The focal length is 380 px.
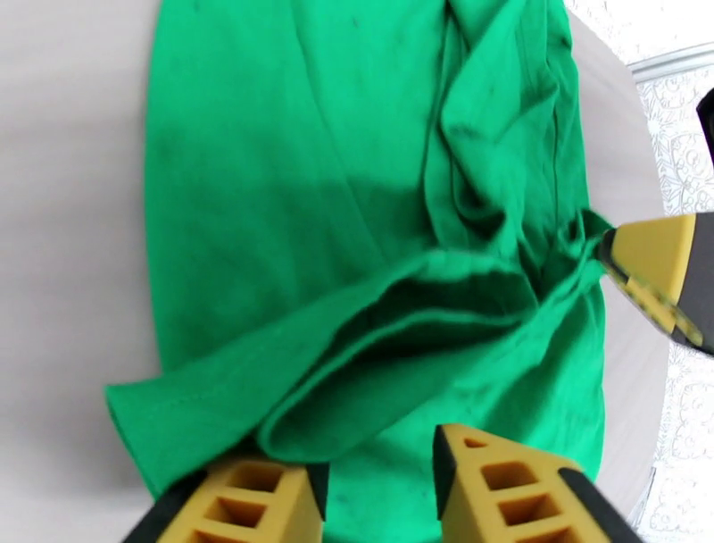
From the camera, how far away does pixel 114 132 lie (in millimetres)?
80

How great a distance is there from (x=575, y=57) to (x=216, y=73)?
0.321 m

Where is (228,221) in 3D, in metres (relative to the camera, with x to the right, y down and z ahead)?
(-0.038, -0.012, 0.097)

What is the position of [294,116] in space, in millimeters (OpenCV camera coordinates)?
(-22, -46, 108)

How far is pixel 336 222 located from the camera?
0.373 feet

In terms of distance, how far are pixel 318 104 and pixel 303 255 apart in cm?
5.1

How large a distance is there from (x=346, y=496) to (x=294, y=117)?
0.123m

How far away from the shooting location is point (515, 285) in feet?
0.426

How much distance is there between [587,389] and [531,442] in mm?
68

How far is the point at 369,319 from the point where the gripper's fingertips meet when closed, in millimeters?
36

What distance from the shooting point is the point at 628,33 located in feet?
1.041

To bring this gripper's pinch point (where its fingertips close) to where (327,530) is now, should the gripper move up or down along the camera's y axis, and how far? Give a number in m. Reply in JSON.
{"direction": "down", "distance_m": 0.042}

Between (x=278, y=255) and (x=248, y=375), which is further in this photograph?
(x=278, y=255)

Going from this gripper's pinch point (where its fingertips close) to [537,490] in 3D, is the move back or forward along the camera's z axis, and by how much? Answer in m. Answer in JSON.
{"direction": "back", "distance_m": 0.035}

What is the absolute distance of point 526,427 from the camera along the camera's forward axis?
138mm

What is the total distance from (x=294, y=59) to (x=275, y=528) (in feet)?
0.417

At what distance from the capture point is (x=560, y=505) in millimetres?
49

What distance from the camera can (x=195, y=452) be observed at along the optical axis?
0.061 metres

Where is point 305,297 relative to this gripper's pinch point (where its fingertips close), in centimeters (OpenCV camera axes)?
(-2.0, -3.9, 1.7)

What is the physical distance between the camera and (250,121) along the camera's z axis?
10.1cm

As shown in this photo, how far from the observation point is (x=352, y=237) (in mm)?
116

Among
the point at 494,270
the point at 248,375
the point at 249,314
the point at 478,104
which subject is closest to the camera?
the point at 248,375

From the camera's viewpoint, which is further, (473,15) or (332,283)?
(473,15)

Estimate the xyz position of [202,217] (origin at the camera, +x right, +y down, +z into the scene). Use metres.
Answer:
(-0.044, -0.013, 0.093)

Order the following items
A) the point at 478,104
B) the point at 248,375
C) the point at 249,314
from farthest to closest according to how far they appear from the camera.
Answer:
the point at 478,104, the point at 249,314, the point at 248,375

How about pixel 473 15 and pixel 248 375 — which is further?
pixel 473 15

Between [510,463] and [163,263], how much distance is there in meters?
0.096
